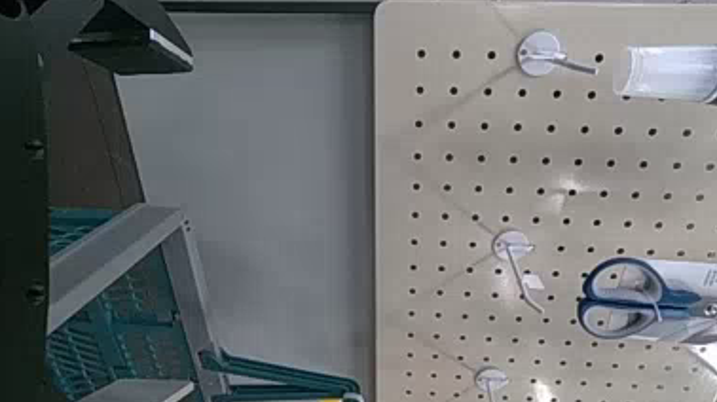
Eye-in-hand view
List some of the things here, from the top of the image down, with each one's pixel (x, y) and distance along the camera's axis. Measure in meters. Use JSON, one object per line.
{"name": "white metal hook", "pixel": [539, 52], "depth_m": 0.330}
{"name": "white metal hook", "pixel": [511, 245], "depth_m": 0.402}

